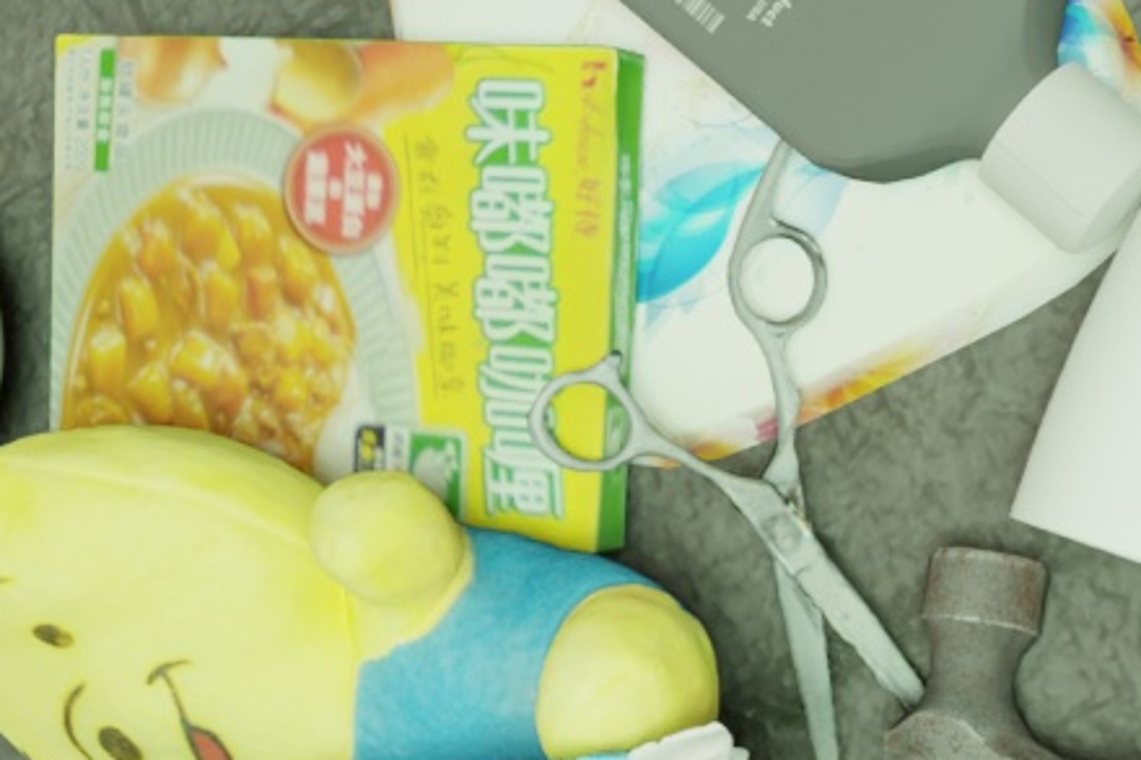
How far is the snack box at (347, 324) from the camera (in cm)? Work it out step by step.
Endpoints: (52, 287), (635, 287)
Actual span: about 15.8 cm
Span in the image = 635 - 52 = 583 px
Focal length: about 2380 px
Depth = focal length * actual span / span in the image = 2380 * 15.8 / 583 = 64.5 cm
